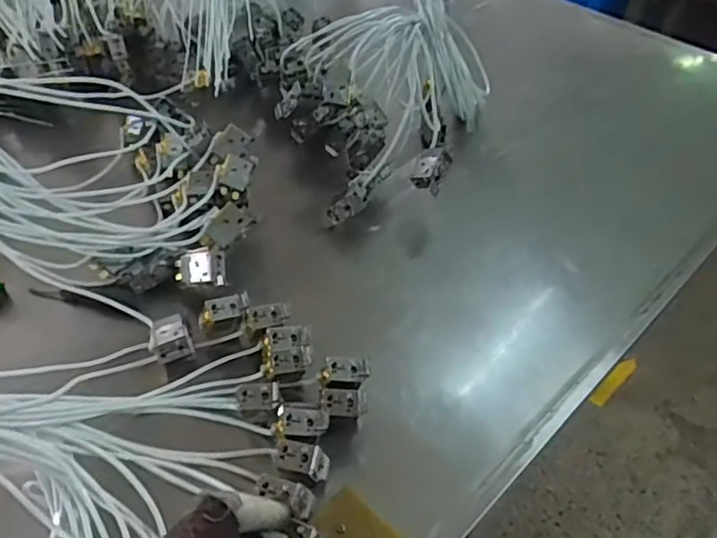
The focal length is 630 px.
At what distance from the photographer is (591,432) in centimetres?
147.8

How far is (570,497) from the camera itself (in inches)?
53.81

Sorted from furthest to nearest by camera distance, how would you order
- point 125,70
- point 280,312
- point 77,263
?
point 125,70
point 77,263
point 280,312

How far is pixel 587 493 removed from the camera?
1370mm

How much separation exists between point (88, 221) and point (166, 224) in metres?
0.082

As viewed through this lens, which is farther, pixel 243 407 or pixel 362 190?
pixel 362 190

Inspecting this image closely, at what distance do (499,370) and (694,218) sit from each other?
0.562 meters

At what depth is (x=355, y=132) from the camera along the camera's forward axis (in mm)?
819

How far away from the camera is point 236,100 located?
1.045 metres

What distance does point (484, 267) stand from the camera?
2.327 ft

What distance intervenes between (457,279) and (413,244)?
7.4 centimetres

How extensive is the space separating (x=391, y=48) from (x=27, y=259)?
0.488m

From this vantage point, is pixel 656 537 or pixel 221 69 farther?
pixel 656 537

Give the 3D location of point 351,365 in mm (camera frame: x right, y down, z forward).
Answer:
(-6, 87, 568)

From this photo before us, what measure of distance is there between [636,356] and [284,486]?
134.3cm

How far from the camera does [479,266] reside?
712 millimetres

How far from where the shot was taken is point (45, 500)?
0.513 metres

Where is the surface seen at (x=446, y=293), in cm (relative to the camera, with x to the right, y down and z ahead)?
(10.1, 2.8, 72.4)

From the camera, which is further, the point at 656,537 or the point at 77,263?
the point at 656,537

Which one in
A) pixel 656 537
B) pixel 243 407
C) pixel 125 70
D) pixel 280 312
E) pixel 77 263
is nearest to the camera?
pixel 243 407

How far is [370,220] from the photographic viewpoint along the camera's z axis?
2.589 ft

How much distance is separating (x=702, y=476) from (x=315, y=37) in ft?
3.789

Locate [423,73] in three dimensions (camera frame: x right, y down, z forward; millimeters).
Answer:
(82, -246, 798)
